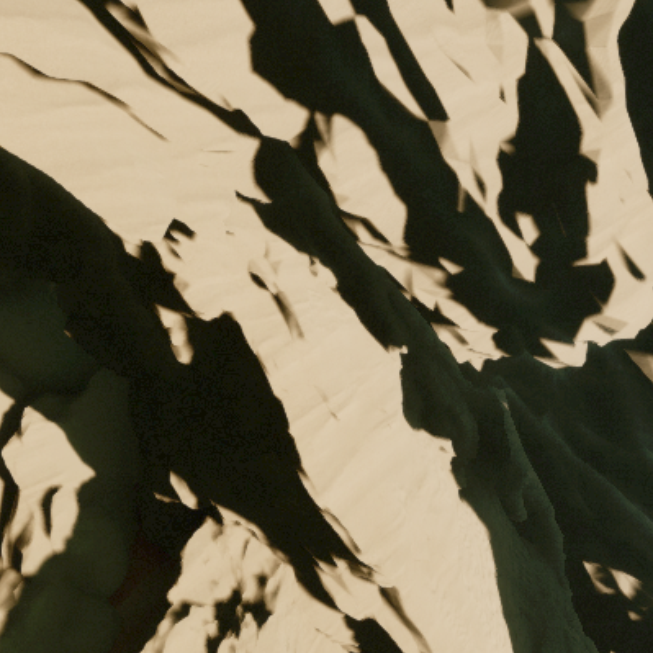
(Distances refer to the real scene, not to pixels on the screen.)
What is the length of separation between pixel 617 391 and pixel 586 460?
13.7 ft

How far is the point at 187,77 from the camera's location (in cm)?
948

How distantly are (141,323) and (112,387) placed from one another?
647cm

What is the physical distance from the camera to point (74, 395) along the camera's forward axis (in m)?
19.6

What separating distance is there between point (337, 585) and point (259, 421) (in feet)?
17.2

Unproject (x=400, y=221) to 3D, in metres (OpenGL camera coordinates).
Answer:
(1.79, 2.50, -12.17)

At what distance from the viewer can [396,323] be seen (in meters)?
16.0

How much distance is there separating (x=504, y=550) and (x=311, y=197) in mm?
16570

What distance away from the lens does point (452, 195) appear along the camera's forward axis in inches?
444

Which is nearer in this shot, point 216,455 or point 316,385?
point 316,385

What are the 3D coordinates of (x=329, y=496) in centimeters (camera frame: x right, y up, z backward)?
(15, -404, -1286)

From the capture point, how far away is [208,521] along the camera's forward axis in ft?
52.0

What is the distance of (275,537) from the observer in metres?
15.8

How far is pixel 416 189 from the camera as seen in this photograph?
12021 millimetres

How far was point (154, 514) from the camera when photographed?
17.1 meters

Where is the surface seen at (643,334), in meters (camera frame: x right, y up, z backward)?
(9.13, -0.22, -14.25)

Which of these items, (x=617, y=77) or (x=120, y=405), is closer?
(x=617, y=77)

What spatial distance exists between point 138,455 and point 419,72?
1505 cm

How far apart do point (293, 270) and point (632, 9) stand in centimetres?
935

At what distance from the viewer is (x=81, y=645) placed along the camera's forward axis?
14.3 m

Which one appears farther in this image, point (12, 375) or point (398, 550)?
point (12, 375)

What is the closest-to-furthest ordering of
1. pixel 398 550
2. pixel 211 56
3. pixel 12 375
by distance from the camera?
1. pixel 211 56
2. pixel 398 550
3. pixel 12 375

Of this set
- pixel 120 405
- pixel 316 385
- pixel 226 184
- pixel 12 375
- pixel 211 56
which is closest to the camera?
pixel 211 56
